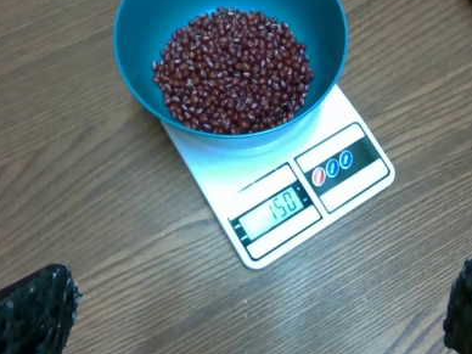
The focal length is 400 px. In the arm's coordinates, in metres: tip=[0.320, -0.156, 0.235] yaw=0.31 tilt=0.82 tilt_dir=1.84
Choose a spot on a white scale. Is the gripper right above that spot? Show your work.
White scale: at (284, 185)
Going straight down, the gripper lands at: (253, 293)
Gap right in the image ≈ 0.024 m
Gap up in the image ≈ 0.085 m
Image right, in the arm's axes = (cos(yaw), sin(yaw)) = (cos(0.31), sin(0.31)) = (0.952, 0.305)
Image up, in the arm's axes = (-sin(yaw), cos(yaw)) = (-0.305, 0.952)
Move = gap right · image right + gap up · image up = 0.024 · (0.952, 0.305) + 0.085 · (-0.305, 0.952) = (-0.003, 0.088) m
Goal = tip + move = (0.320, -0.156) + (-0.003, 0.088) = (0.317, -0.068) m
Length of the move = √((-0.003)² + 0.088²) = 0.088 m
Lined up (within 0.02 m)? 0.088 ≥ 0.02, so no
